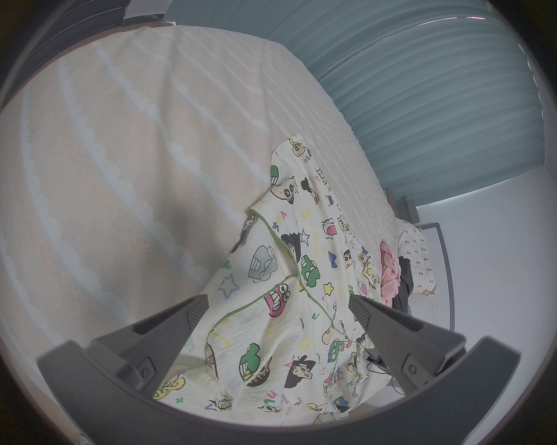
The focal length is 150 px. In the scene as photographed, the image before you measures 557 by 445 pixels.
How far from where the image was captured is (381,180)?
4.352ft

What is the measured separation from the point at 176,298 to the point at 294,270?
0.151 m

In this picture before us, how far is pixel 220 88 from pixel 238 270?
29.3 centimetres

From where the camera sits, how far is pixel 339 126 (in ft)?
2.138

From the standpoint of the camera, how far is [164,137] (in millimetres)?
128

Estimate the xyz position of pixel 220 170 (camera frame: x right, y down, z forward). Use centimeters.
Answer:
(-7.0, -6.3, 17.0)

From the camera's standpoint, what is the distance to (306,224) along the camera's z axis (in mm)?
254

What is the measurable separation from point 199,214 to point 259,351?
0.546ft

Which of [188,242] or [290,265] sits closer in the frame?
[188,242]

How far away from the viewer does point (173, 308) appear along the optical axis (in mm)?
61

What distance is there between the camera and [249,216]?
0.183 metres

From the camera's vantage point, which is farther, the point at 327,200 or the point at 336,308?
the point at 327,200

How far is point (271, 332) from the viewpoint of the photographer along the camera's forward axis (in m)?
0.158

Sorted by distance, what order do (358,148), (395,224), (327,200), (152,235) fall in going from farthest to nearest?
(395,224) > (358,148) > (327,200) > (152,235)

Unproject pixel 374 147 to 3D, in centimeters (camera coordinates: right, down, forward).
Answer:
(85.5, -66.7, 110.0)

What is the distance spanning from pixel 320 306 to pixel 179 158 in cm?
29.3

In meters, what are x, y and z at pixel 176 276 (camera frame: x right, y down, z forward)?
(-0.091, 0.049, 0.114)

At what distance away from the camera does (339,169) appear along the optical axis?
0.451 meters

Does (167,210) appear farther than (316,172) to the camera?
No

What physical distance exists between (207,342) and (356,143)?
3.554 feet

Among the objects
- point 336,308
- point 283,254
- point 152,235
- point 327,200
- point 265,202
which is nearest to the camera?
point 152,235

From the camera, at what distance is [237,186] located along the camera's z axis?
182 mm

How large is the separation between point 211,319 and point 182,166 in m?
0.157
